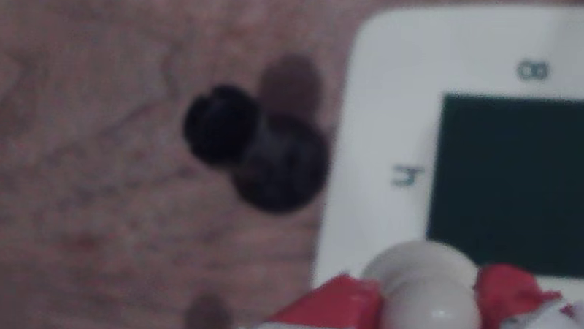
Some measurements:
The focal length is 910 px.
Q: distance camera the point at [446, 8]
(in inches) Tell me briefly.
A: Seen from the camera, the point at [446, 8] lies at a depth of 7.7 in.
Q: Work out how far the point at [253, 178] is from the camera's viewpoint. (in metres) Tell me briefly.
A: From the viewpoint of this photo, the point at [253, 178] is 0.180 m away.
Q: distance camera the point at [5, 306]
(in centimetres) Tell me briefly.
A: The z-distance from the camera to the point at [5, 306] is 21.4 cm.
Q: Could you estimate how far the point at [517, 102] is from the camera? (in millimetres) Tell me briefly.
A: Relative to the camera, the point at [517, 102] sits at a depth of 184 mm.
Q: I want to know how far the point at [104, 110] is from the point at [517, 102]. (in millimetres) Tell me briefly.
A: As the crow flies, the point at [104, 110] to the point at [517, 102] is 99 mm.
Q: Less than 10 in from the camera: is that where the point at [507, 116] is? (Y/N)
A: Y.
